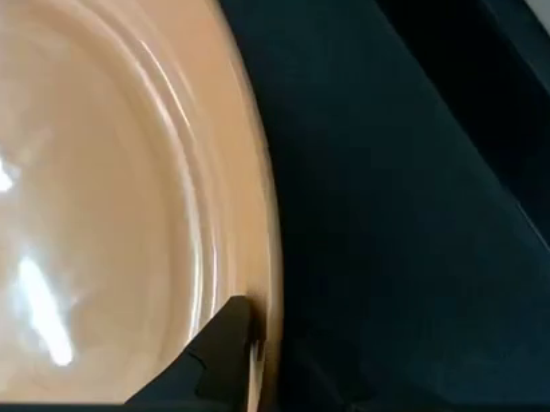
Relative to the camera, the plate near [35, 205] sits at a depth of 5.7 inches.
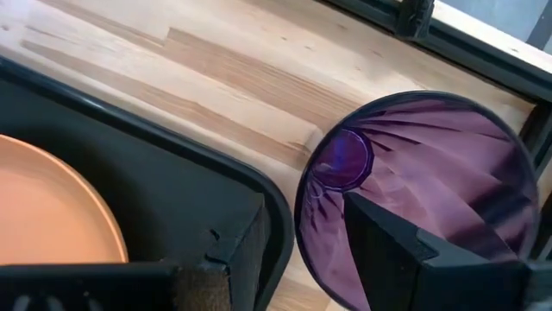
Relative to the camera, the tray near [161, 177] sits at a depth of 10.3 inches.
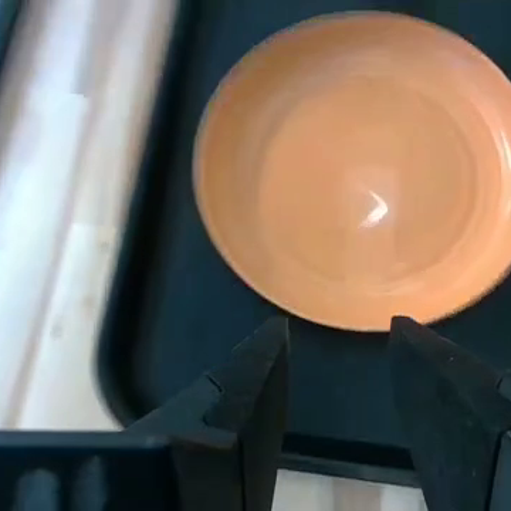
Relative to the camera, the tray near [183, 310] sits at a depth of 13.8 inches.
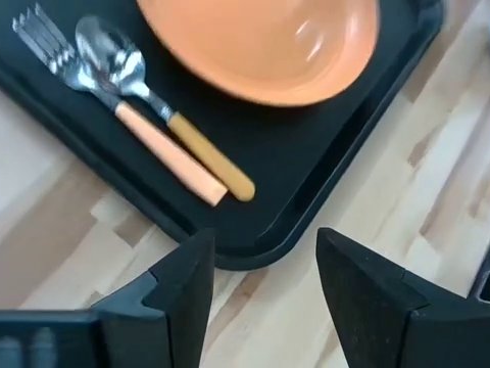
Relative to the camera, the fork near [37, 31] sits at a depth of 10.2 inches.
